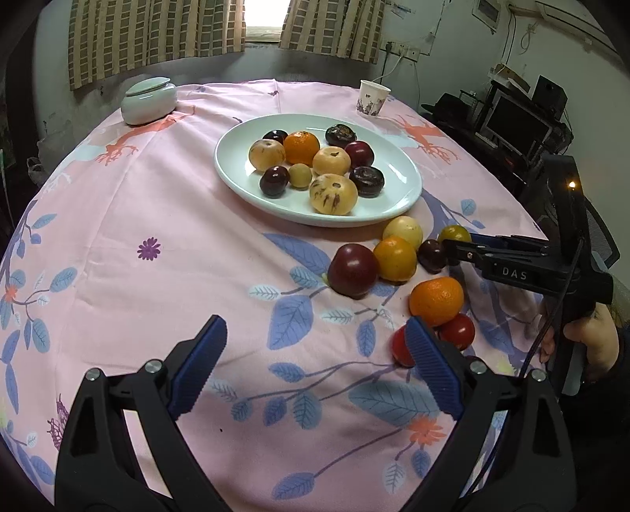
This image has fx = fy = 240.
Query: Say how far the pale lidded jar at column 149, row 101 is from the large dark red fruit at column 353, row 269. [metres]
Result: 0.514 metres
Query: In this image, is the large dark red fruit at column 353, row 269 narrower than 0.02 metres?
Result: nope
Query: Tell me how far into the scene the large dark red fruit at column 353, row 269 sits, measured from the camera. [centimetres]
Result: 17.0 centimetres
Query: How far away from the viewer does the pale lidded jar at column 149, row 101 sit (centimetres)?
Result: 33.7 centimetres
